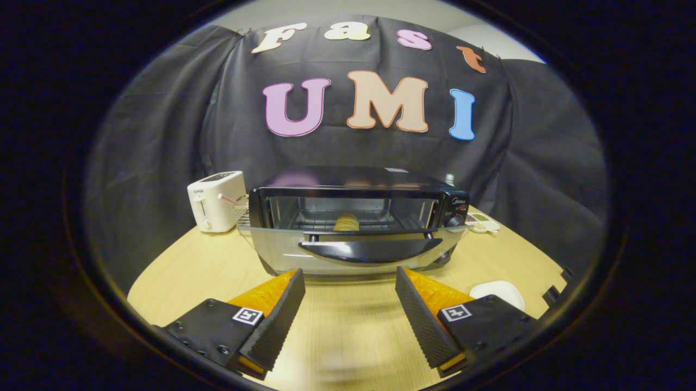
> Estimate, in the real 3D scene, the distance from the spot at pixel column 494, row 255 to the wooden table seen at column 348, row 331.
422 mm
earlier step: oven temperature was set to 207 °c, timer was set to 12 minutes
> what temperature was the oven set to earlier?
207 °c
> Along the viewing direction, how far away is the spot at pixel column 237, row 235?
380 mm
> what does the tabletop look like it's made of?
light wood
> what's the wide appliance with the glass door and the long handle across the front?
a toaster oven
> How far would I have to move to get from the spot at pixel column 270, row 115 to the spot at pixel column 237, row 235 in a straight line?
559 mm
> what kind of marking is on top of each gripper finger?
a black and white square marker
